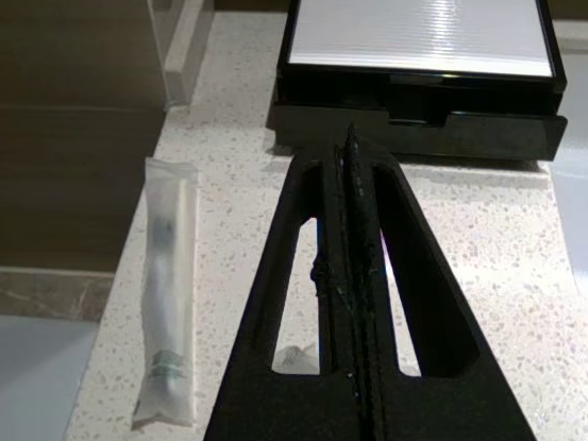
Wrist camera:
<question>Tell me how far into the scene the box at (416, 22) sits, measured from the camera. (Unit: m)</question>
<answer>0.550 m</answer>
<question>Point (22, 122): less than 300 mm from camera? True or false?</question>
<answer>False</answer>
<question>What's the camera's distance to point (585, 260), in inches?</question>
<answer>25.4 in</answer>
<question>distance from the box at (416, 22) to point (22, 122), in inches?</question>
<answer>14.0 in</answer>
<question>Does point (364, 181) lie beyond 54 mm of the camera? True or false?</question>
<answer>True</answer>
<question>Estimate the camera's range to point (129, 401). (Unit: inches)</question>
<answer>16.6 in</answer>
